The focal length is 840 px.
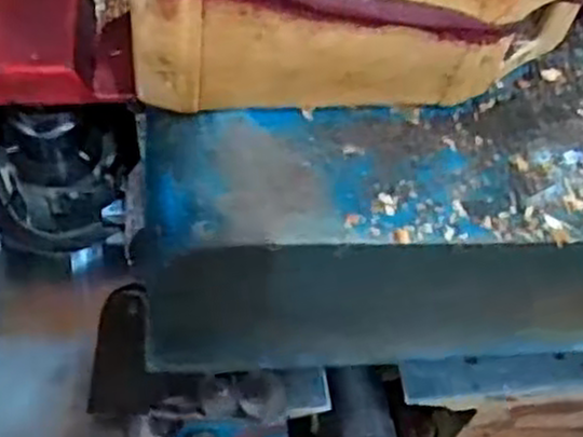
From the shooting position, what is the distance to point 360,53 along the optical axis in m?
0.387

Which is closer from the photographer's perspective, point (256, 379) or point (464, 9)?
point (464, 9)

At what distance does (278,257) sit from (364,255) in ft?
0.149

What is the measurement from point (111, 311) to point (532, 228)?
28.1cm

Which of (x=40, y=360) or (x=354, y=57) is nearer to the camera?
(x=354, y=57)

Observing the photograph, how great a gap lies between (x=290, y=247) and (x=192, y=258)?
0.155 feet

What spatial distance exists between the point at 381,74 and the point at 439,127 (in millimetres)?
56

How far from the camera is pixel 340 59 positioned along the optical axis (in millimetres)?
388

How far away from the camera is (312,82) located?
40.2 cm

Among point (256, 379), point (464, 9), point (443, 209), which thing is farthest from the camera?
point (256, 379)

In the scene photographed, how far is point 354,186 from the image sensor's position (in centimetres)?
41.7

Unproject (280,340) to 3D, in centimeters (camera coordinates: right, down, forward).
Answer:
(-0.7, 6.9, 48.4)

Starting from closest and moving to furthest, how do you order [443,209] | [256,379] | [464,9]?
[464,9]
[443,209]
[256,379]

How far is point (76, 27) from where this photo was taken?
1.658 feet

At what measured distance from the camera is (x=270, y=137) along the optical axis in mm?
425

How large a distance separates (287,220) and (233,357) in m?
0.118

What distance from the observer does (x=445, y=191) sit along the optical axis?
1.387ft

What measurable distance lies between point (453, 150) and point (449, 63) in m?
0.052

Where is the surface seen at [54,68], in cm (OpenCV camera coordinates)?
(-14.2, -8.9, 48.6)

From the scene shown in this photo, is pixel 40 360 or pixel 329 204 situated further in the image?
pixel 40 360

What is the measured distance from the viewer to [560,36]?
465 millimetres

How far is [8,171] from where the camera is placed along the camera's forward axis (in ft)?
1.935

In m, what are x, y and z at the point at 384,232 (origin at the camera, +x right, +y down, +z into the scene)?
(0.044, 0.006, 0.404)
